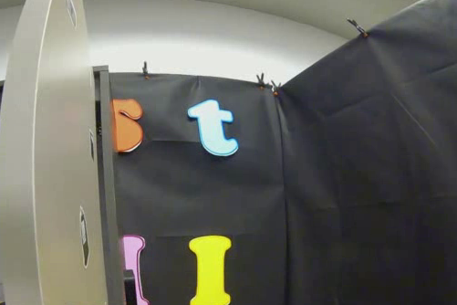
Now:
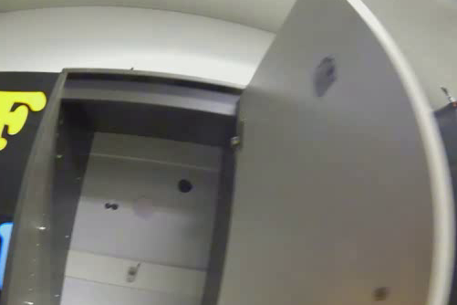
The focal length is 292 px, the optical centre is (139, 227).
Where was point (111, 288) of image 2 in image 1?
hidden
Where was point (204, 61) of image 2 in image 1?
[98, 42]
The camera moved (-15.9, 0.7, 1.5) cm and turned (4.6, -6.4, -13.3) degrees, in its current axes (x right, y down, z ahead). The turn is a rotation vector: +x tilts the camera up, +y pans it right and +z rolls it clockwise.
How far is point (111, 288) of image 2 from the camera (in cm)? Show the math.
Match in image 1: hidden, so can't triangulate
Depth ≈ 69.9 cm
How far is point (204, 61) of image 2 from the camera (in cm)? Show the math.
Match in image 1: (98, 42)
Lens distortion: too large to triangulate
Depth ≈ 118.3 cm
